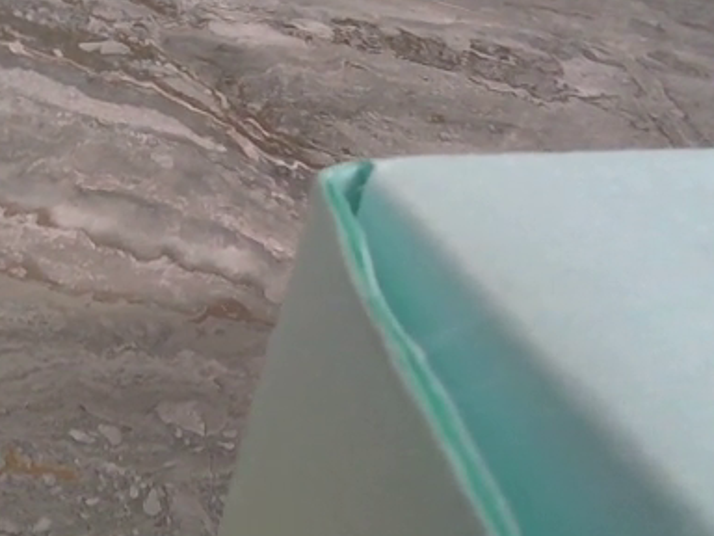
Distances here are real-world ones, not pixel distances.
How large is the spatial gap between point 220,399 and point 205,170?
0.263ft

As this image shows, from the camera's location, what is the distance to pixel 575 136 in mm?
316

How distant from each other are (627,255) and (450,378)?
0.02 metres

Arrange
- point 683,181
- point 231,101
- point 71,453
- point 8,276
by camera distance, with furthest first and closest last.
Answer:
1. point 231,101
2. point 8,276
3. point 71,453
4. point 683,181

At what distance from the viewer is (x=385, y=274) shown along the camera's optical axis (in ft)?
0.20

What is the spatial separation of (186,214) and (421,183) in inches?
5.43

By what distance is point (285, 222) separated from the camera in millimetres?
207

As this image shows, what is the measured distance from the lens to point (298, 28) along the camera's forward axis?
0.29m

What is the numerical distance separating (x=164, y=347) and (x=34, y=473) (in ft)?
0.14

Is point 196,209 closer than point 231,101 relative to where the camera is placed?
Yes

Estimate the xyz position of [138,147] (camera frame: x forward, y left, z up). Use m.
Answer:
(0.207, 0.063, 0.034)

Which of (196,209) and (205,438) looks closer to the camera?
(205,438)

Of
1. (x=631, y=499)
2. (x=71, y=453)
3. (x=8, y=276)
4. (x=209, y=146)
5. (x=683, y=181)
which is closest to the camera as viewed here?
(x=631, y=499)

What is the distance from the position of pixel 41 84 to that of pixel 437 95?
0.498 ft

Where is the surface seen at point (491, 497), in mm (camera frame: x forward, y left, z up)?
(51, -9, -16)

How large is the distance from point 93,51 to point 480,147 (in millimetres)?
141

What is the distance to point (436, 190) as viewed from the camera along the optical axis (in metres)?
0.07

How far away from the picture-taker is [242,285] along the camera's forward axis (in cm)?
18.3

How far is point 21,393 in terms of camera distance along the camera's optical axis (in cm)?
13.9

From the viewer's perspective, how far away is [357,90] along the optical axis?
277mm

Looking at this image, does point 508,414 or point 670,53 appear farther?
point 670,53

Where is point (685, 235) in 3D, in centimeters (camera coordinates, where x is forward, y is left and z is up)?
(6.9, -2.9, 0.3)

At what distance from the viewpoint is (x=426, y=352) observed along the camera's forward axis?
0.189 feet
